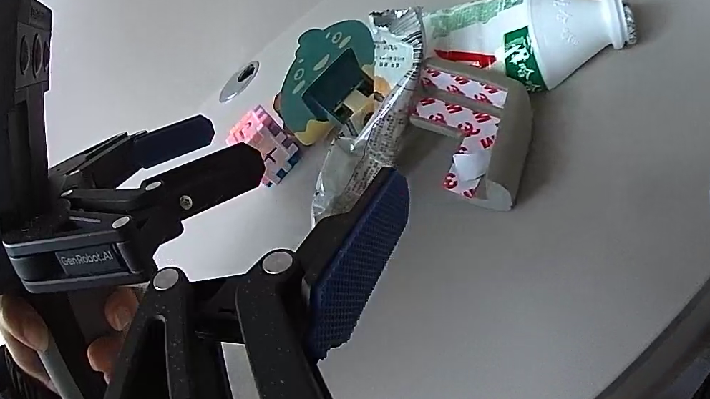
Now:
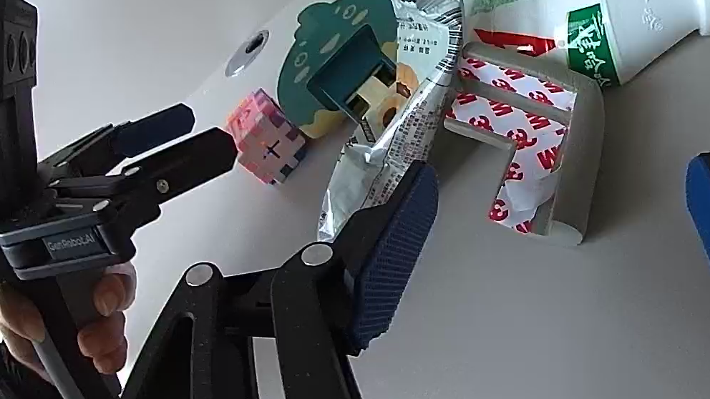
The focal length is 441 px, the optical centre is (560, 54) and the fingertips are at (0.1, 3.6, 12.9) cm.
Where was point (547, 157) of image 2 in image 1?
[488, 142]
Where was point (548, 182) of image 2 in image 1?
[485, 156]
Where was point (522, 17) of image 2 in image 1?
[471, 39]
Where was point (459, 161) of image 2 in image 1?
[424, 154]
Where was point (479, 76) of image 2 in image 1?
[436, 83]
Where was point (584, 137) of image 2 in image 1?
[513, 126]
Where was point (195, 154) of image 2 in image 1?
[221, 169]
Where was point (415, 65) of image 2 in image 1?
[388, 76]
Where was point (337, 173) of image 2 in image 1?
[327, 160]
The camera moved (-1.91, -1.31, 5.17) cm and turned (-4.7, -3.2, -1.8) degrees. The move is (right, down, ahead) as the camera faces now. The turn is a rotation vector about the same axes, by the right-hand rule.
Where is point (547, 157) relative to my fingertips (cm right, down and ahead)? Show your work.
In image 1: (488, 142)
Lens distortion: small
With the camera's turn undone = (488, 142) rotated by (4.7, 3.2, 1.8) degrees = (512, 103)
Parallax in y = 103 − 157 = -54 px
Pixels from centre = 103 − 54 = 49 px
Depth = (focal length × move down − pixels from centre × move ahead) / parallax = (441 × (-1.31) − 49 × 5.17) / (-54) = (-577.71 − 253.33) / (-54) = -831.04 / (-54) = 15.4 cm
Right of the camera = (x − centre x) × depth / focal length = (547 − 560) × 15.4 / 441 = -0.5 cm
Down from the camera = (y − centre y) × depth / focal length = (157 − 54) × 15.4 / 441 = 3.6 cm
Offset = (right, down, depth) − fingertips = (-0.5, 3.6, 15.4) − (0.1, 3.6, 12.9) = (-0.6, 0.0, 2.5) cm
Would the fingertips close on that exact spot? no
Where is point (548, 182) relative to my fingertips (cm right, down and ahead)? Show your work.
In image 1: (485, 156)
Lens distortion: small
With the camera's turn undone = (485, 156) rotated by (4.7, 3.2, 1.8) degrees = (509, 116)
Parallax in y = 116 − 182 = -66 px
Pixels from centre = 116 − 54 = 62 px
Depth = (focal length × move down − pixels from centre × move ahead) / parallax = (441 × (-1.31) − 62 × 5.17) / (-66) = (-577.71 − 320.54) / (-66) = -898.25 / (-66) = 13.6 cm
Right of the camera ≈ -0.4 cm
Down from the camera ≈ 4.1 cm
Offset = (right, down, depth) − fingertips = (-0.4, 4.1, 13.6) − (0.1, 3.6, 12.9) = (-0.5, 0.5, 0.7) cm
Would the fingertips close on that exact spot? maybe
